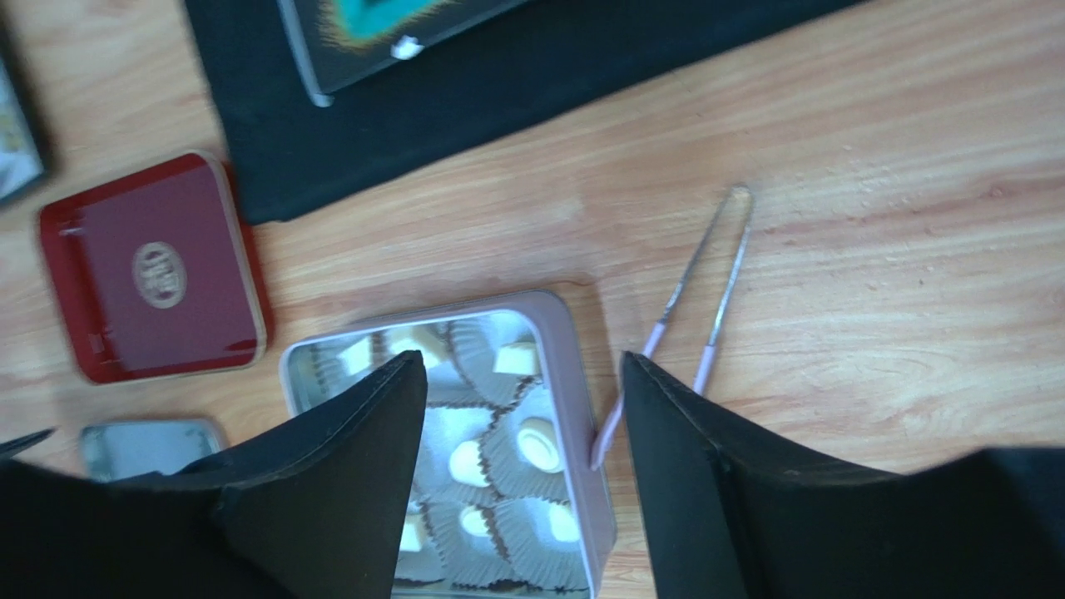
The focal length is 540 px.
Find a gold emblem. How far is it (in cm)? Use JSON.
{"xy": [156, 260], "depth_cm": 44.7}
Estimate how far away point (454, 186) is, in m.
0.342
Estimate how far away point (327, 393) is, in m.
0.378
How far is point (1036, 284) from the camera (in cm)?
24.7
